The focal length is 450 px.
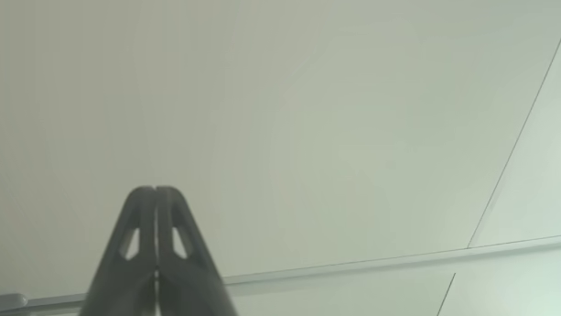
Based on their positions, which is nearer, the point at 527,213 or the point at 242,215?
the point at 242,215

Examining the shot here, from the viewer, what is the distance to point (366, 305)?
3.803 ft

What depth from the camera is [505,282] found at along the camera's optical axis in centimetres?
123.4

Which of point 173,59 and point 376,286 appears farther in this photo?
point 376,286

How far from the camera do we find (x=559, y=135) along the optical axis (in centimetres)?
98.3

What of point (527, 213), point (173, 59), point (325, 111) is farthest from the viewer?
point (527, 213)

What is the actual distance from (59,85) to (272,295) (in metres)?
0.681

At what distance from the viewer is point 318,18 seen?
27.81 inches

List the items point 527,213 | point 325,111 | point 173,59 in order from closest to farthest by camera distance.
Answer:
point 173,59
point 325,111
point 527,213

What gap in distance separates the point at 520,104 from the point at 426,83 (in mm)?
196

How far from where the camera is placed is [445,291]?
47.19 inches

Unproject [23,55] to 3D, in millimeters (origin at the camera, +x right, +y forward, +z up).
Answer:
(-372, 592, 155)

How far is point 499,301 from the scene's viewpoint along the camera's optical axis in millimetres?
1281

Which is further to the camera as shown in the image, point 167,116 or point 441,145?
point 441,145

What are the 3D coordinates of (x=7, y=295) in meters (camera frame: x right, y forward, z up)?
(-0.587, 0.862, -0.304)

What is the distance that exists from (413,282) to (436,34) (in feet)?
2.002

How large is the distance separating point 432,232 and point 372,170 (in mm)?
248

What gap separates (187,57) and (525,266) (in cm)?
98.3

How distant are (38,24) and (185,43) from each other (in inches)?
8.48

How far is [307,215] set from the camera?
0.948m

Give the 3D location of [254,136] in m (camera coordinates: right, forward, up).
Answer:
(-0.046, 0.799, 0.039)

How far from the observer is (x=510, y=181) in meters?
1.026

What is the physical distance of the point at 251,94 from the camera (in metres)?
0.748
